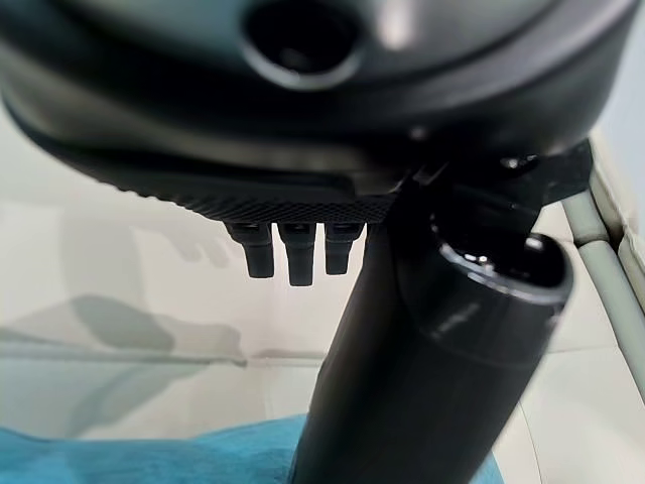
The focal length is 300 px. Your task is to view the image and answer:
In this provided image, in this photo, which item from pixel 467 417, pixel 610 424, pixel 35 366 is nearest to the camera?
pixel 467 417

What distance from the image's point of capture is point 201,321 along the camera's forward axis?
239 mm

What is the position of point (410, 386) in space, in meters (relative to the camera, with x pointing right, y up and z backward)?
(0.016, -0.028, -0.065)

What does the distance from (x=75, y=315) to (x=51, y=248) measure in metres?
0.04

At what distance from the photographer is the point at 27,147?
183mm

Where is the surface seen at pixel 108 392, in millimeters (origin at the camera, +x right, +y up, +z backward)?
(-143, -86, -190)

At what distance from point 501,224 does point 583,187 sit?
23 millimetres

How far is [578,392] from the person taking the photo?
48.7cm

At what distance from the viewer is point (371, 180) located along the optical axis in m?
0.06

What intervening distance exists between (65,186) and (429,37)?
23.9 centimetres

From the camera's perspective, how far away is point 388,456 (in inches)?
2.90

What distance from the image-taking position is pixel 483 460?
75 mm

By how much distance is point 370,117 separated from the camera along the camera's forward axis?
5.3cm

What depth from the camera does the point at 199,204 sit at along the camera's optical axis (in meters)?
0.07

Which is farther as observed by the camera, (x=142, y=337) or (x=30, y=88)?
(x=142, y=337)

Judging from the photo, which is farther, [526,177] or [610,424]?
[610,424]

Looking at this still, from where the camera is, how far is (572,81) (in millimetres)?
44

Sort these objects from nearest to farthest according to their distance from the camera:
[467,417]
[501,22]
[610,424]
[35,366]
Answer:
[501,22]
[467,417]
[35,366]
[610,424]

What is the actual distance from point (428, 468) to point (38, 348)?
214 mm

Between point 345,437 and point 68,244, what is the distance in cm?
21.0

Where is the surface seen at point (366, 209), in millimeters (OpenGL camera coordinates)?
(7, 11, -74)

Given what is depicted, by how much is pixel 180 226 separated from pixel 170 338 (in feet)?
0.28

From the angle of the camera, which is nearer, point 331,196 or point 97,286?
point 331,196
